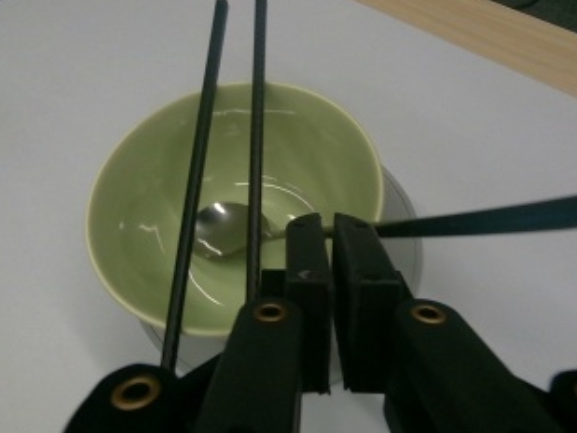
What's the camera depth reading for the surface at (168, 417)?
53 millimeters
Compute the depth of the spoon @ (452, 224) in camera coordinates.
124 millimeters
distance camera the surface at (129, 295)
151 millimeters
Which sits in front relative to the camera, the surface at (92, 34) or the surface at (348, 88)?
the surface at (348, 88)
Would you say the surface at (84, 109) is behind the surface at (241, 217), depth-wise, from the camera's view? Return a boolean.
true
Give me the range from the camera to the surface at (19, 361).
207 millimeters
